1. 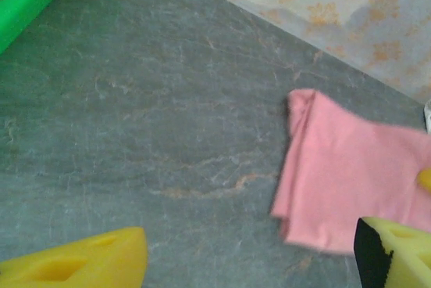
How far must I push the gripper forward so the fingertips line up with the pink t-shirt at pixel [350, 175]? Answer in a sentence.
Looking down the gripper's axis, the fingertips are behind the pink t-shirt at pixel [350, 175] by 24.8 centimetres.

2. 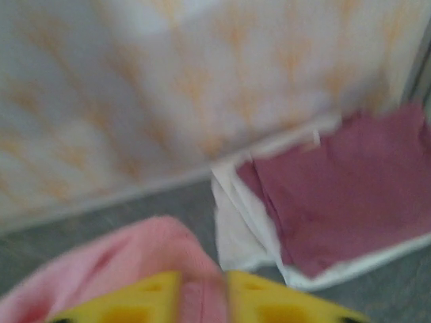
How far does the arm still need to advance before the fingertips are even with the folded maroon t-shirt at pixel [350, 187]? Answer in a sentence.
The fingertips would come level with the folded maroon t-shirt at pixel [350, 187] after a forward move of 28.4 centimetres.

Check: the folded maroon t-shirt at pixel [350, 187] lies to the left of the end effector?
No

